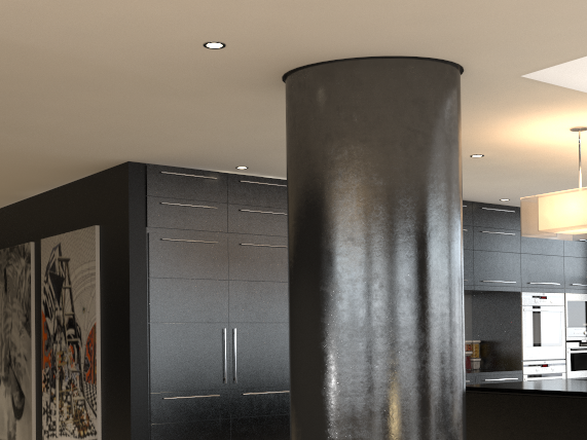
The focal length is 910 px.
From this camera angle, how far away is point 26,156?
6.68m

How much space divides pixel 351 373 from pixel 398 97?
1343 millimetres

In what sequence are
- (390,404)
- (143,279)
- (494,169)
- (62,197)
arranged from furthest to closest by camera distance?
1. (62,197)
2. (494,169)
3. (143,279)
4. (390,404)

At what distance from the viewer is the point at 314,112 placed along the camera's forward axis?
178 inches

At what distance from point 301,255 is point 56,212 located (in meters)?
4.06

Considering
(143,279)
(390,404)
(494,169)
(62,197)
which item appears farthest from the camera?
(62,197)

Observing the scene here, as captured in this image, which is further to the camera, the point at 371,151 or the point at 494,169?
the point at 494,169

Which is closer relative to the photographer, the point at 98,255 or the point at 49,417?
the point at 98,255

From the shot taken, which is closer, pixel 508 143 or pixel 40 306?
pixel 508 143

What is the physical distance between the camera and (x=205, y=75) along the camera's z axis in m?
4.73

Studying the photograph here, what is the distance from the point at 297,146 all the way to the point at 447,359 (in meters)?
1.29

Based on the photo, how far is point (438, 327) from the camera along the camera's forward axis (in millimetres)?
4332

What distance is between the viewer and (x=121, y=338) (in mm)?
6808

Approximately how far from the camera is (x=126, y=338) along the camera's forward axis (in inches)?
265

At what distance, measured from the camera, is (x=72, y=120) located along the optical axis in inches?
222

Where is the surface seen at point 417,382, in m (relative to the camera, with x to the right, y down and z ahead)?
(0.59, 0.77, 4.26)

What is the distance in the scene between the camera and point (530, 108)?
5465mm

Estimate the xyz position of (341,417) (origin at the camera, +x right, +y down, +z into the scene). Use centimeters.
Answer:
(23, 95, 428)

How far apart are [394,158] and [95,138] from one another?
2.50m

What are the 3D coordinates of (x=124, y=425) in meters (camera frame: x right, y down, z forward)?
(-1.27, 1.53, 6.69)

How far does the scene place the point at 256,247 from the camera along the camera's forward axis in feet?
24.4

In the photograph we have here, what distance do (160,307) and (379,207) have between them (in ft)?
9.72

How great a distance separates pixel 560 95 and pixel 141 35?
241 cm
